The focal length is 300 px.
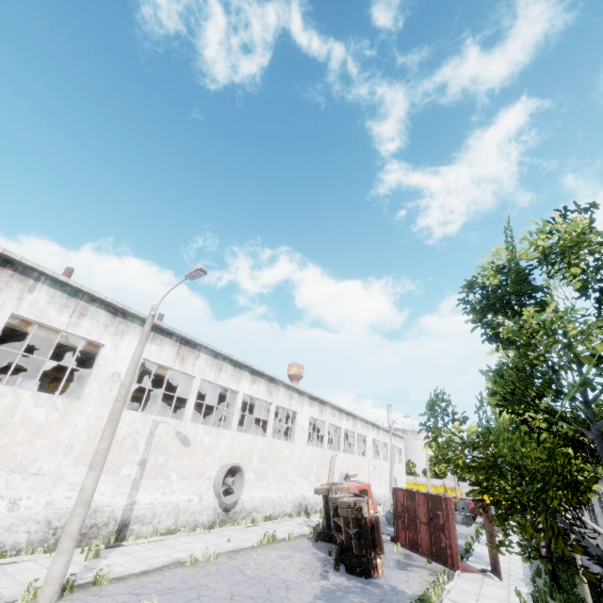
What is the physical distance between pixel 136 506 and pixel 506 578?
18.5 metres

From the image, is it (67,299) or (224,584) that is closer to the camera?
(224,584)

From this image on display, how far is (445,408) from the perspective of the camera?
5.43 meters

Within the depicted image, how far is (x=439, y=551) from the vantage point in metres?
16.1

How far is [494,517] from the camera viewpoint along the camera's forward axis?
5.17 m

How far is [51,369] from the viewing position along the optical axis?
24922 mm

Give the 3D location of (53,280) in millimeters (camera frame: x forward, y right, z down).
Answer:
(13148, -10827, -924)

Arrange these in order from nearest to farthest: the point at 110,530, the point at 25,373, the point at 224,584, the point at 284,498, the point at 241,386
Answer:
the point at 224,584 < the point at 110,530 < the point at 241,386 < the point at 284,498 < the point at 25,373

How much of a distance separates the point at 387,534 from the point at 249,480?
1088cm

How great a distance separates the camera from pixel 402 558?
53.4 feet

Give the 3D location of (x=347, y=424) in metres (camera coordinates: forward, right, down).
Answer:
(36.06, 5.47, 14.71)

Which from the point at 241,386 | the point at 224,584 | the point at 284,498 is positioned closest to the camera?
the point at 224,584

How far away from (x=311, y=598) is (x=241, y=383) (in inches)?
525

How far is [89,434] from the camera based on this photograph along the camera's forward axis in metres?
13.3

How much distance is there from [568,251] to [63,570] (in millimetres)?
14593

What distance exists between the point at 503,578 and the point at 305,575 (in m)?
10.4

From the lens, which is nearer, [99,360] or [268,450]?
[99,360]

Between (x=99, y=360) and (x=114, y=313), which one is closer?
(x=99, y=360)

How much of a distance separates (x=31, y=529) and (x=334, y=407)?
87.5ft

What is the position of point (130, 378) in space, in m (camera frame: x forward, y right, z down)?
(10.80, -6.12, 2.75)

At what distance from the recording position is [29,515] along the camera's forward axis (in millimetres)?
11281

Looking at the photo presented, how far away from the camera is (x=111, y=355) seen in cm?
1469

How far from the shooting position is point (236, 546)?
14.5 m
